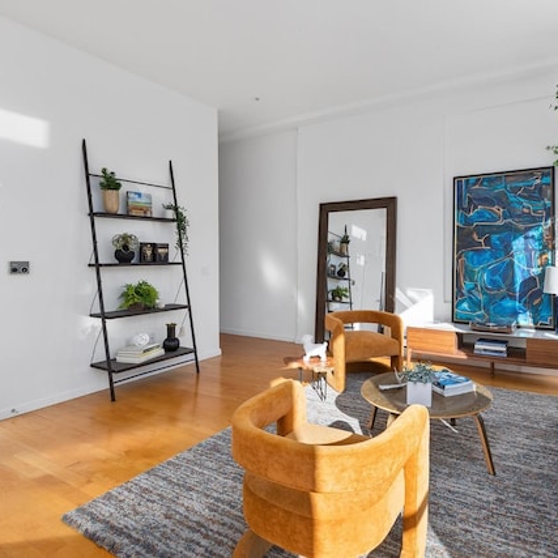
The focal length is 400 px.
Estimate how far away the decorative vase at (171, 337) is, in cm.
418.4
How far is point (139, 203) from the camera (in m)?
4.008
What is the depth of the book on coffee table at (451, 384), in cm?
249.4
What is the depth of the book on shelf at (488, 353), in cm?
399.0
